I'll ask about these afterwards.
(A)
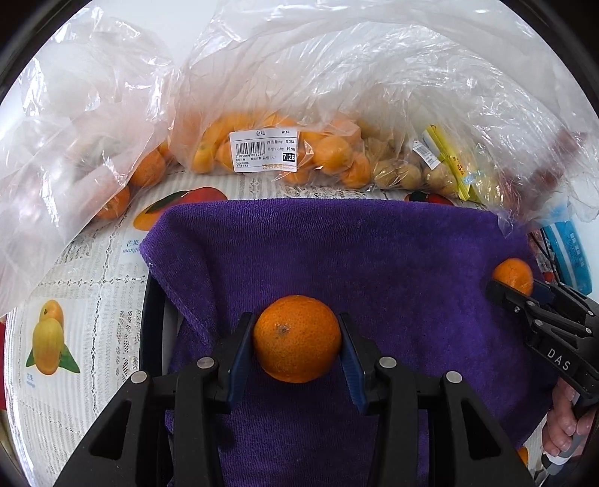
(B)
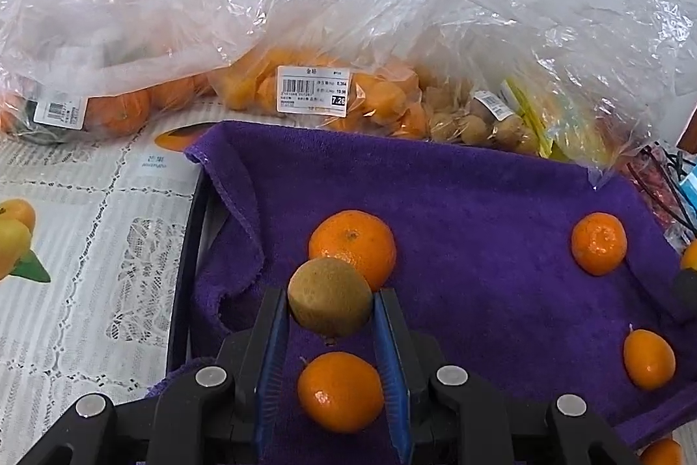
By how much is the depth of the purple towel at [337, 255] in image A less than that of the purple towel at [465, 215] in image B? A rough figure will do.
11 centimeters.
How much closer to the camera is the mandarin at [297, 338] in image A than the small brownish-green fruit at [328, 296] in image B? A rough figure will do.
2 centimeters.
